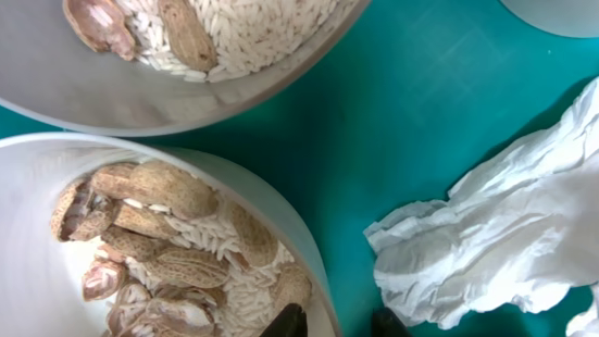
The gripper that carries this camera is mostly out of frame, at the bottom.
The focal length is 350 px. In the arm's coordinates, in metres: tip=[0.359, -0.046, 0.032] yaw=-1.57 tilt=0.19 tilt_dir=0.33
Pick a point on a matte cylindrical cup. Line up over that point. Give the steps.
Matte cylindrical cup: pixel (47, 326)
Spot straight below the gripper: (342, 265)
Error right in the image ≈ -0.102 m
Error up in the image ≈ -0.019 m
Image right, in the arm's axes = (cos(yaw), sin(yaw)) = (cos(-1.57), sin(-1.57)) = (0.001, -1.000)
Image up, in the arm's axes = (-sin(yaw), cos(yaw)) = (1.000, 0.001)
Move = error right × image right + error up × image up = -0.102 × (0.001, -1.000) + (-0.019) × (1.000, 0.001) = (-0.019, 0.102) m
New position = tip + move = (0.359, -0.046) + (-0.019, 0.102) = (0.340, 0.056) m
Distance to move = √((-0.019)² + 0.102²) = 0.104 m
Lined up before moving (within 0.02 m)? 0.104 ≥ 0.02, so no
